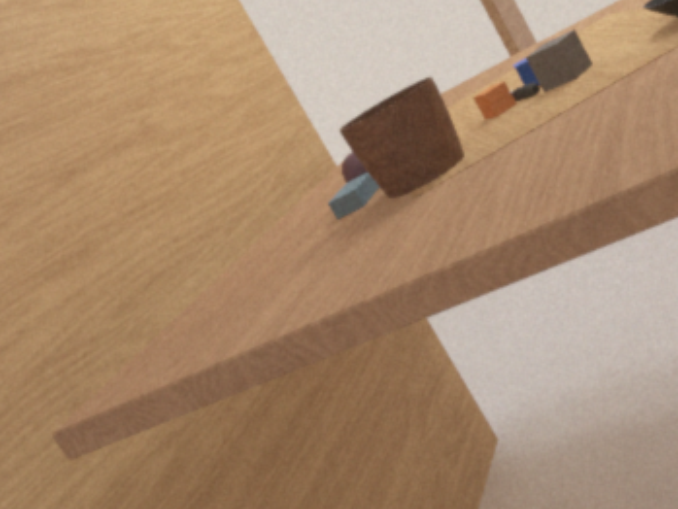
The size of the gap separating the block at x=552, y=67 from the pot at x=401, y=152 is 13.0 centimeters.
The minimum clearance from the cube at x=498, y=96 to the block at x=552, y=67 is 3.9 centimeters.
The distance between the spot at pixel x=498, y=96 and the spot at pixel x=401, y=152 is 20.2 centimeters.
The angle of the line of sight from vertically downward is 78°.
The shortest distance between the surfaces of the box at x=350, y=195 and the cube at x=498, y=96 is 14.9 centimeters.
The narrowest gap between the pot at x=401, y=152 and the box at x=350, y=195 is 3.0 centimeters.
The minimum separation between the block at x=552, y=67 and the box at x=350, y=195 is 21.1 centimeters.
